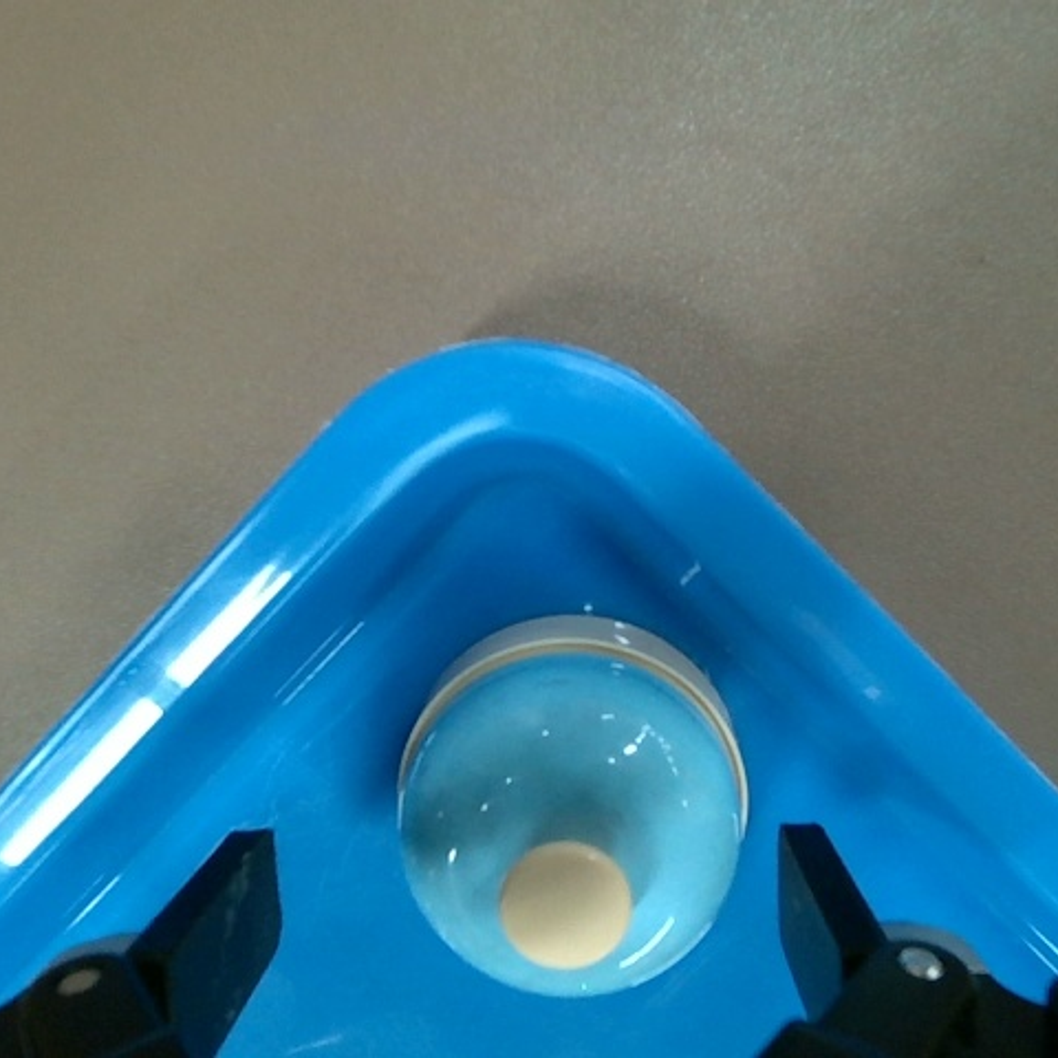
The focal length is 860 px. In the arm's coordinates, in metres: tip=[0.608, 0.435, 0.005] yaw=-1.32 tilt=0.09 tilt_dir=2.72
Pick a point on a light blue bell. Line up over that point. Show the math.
Light blue bell: at (574, 847)
Going straight down, the gripper lands at: (526, 842)
Gap right in the image ≈ 0.012 m
Gap up in the image ≈ 0.021 m
Image right, in the arm's axes = (cos(yaw), sin(yaw)) = (cos(-1.32), sin(-1.32)) = (0.248, -0.969)
Image up, in the arm's axes = (-sin(yaw), cos(yaw)) = (0.969, 0.248)
Move = gap right × image right + gap up × image up = 0.012 × (0.248, -0.969) + 0.021 × (0.969, 0.248) = (0.023, -0.006) m
Goal = tip + move = (0.608, 0.435) + (0.023, -0.006) = (0.631, 0.429) m
Length of the move = √(0.023² + (-0.006)²) = 0.024 m
Lined up before the move (within 0.02 m)? 0.024 ≥ 0.02, so no
